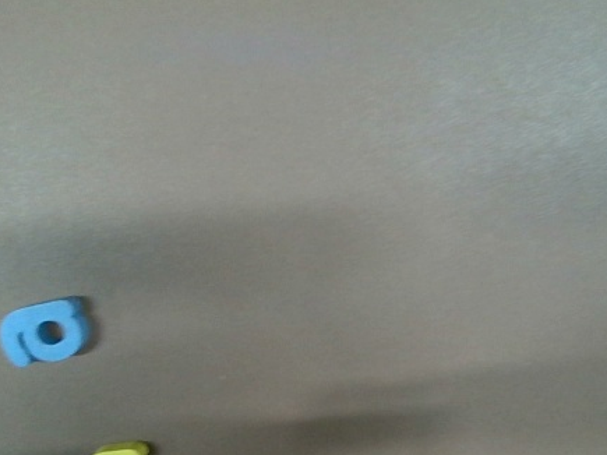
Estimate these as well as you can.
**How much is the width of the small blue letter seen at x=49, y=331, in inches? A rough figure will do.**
I'd say 1 in.

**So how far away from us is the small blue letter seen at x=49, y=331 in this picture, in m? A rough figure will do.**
It's roughly 0.22 m from the lens.

